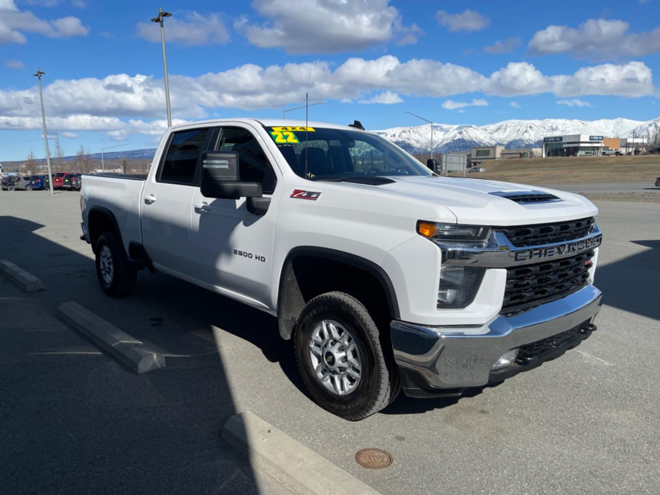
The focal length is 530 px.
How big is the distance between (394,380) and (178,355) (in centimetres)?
225

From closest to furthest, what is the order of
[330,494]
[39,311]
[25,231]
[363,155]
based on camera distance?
[330,494] < [363,155] < [39,311] < [25,231]

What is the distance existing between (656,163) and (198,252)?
263 ft

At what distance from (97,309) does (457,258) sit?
4768 mm

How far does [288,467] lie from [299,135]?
2.65 metres

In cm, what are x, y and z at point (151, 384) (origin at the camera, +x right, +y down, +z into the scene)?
(-139, 106, 412)

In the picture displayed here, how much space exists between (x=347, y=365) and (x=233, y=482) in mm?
1015

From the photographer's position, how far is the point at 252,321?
5.82m

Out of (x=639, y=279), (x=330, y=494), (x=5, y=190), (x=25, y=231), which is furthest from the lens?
(x=5, y=190)

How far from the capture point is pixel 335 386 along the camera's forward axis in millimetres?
3584

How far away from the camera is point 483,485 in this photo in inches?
113

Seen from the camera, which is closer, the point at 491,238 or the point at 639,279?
the point at 491,238

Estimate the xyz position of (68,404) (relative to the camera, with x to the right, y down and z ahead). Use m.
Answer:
(-1.86, 1.12, 3.79)

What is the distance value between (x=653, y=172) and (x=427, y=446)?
59.0m

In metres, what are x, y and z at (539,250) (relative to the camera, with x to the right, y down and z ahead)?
(1.25, 0.02, 3.16)

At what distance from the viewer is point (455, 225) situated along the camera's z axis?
294 cm

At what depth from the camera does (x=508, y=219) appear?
2.99 meters

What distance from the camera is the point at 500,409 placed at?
3.75m

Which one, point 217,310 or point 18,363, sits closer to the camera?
point 18,363

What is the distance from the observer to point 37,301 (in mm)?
6594

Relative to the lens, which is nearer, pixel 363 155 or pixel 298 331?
pixel 298 331

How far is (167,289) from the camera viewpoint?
716cm

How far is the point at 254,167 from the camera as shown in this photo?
432 cm
